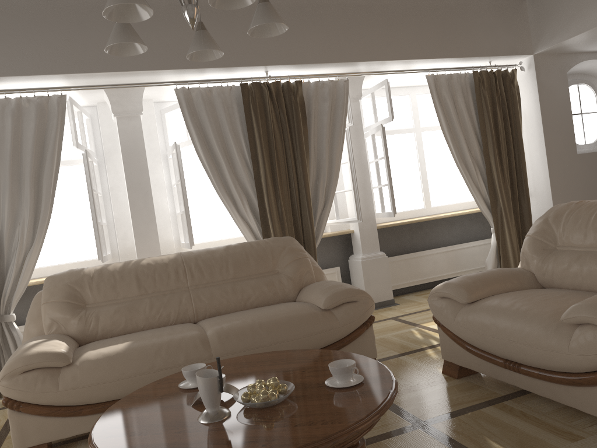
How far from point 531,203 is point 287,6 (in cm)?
328

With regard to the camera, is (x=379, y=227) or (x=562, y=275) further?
(x=379, y=227)

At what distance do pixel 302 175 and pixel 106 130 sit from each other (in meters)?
1.85

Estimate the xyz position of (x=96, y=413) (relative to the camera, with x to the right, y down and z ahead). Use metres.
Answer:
(-1.05, 0.99, 2.70)

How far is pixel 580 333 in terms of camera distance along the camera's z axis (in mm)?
2064

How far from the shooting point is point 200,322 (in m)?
3.29

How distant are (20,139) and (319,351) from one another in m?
2.87

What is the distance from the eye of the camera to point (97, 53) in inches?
152

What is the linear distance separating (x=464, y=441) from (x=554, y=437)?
0.36 metres

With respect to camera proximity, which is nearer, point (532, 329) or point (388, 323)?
point (532, 329)

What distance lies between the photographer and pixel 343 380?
6.40 feet

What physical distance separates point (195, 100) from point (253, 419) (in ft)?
10.3

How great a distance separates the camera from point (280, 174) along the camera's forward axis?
444 cm

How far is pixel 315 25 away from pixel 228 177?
151cm

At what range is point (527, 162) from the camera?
552 cm

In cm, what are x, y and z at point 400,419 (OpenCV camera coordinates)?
(49, 95, 251)

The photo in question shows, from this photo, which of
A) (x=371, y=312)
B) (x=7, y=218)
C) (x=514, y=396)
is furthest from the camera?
(x=7, y=218)

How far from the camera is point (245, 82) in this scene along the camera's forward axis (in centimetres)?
473

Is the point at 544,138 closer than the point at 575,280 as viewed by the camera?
No

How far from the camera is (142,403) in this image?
208 centimetres

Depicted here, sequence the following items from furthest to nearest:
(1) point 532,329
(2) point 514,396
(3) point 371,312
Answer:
(3) point 371,312, (2) point 514,396, (1) point 532,329

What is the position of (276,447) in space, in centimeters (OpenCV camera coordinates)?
(-6, 65, 152)

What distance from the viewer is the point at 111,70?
3.89m
